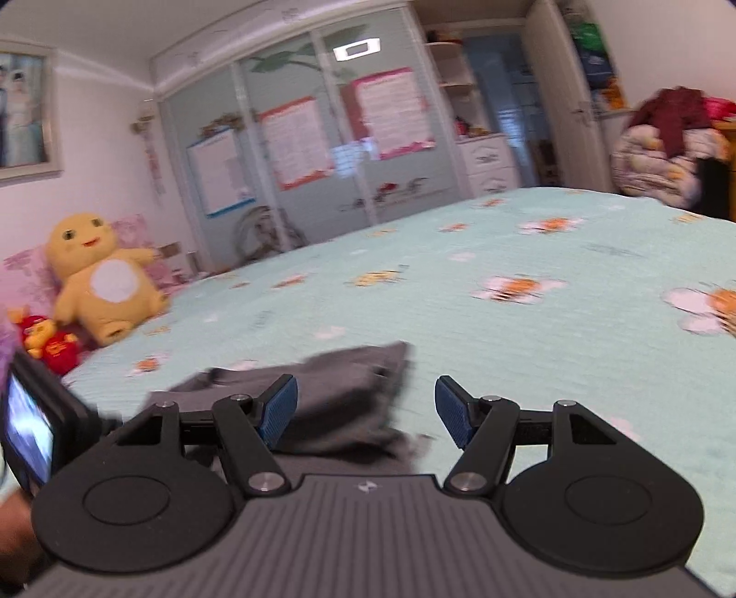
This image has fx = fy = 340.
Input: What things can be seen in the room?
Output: Bed, crumpled cloth, plush toys, sliding doors, posters, framed picture, drawers, open door.
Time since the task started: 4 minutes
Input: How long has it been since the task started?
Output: It has been 4 minutes since the task started.
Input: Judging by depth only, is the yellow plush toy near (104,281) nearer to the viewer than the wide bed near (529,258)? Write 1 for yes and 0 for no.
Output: 0
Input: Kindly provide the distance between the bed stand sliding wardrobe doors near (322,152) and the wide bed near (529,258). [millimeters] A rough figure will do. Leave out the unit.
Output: 1975
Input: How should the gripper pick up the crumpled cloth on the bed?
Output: Pinch a raised fold and lift gently.
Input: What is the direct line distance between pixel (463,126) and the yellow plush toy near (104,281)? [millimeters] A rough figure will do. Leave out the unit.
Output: 2330
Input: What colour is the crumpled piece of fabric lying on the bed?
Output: The crumpled fabric is dark grey.
